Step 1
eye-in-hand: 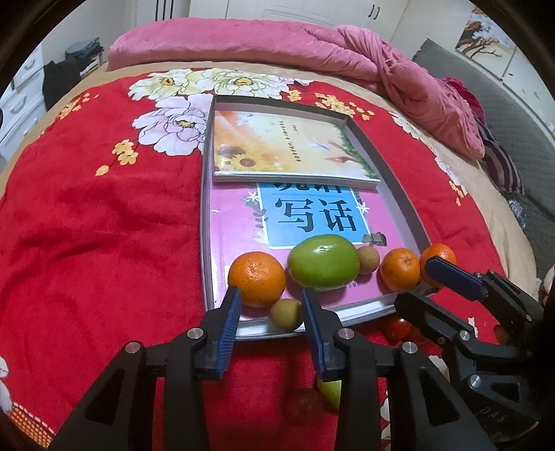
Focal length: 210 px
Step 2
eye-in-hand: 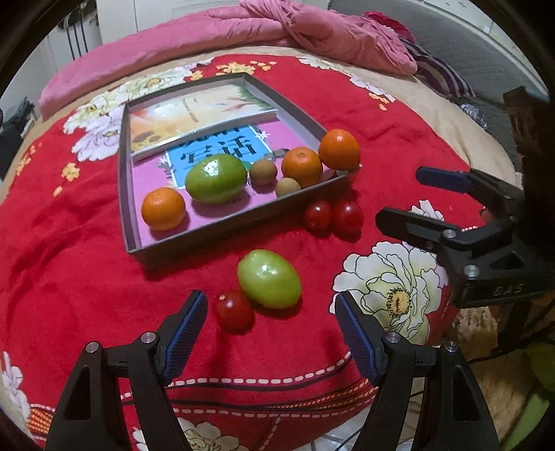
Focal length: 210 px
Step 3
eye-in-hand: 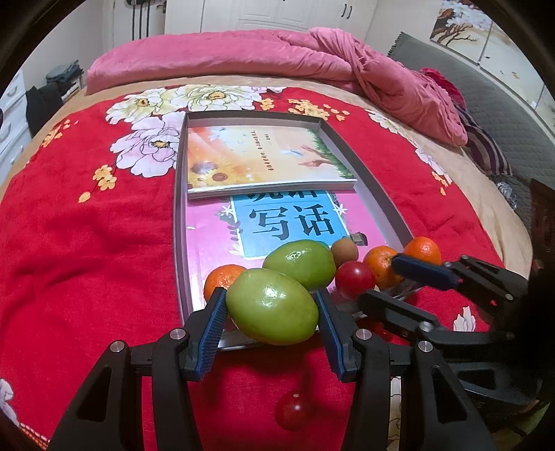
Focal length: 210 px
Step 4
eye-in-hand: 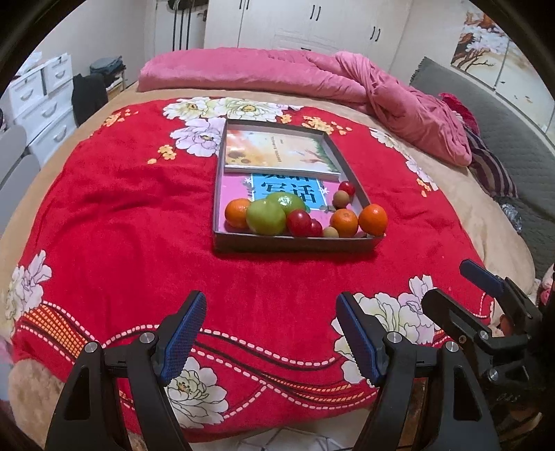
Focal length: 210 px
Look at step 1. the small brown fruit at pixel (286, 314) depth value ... 116mm
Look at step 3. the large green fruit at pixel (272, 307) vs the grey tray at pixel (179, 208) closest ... The large green fruit
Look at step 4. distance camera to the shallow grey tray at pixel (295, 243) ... 246mm
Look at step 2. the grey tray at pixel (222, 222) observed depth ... 153mm
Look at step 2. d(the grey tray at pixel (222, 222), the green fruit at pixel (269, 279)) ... 53mm
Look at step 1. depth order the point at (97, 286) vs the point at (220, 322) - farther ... The point at (97, 286)
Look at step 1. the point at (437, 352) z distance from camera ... 157mm
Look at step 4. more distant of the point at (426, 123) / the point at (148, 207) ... The point at (426, 123)
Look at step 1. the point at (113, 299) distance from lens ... 125mm
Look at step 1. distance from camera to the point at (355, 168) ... 251mm
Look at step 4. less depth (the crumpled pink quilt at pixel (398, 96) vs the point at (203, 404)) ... The point at (203, 404)
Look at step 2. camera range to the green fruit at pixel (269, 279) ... 145mm
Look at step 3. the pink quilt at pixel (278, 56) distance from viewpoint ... 492mm
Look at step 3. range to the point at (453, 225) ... 275mm
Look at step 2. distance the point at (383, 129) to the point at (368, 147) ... 71mm
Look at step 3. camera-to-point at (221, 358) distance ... 132mm
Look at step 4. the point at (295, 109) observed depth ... 527mm
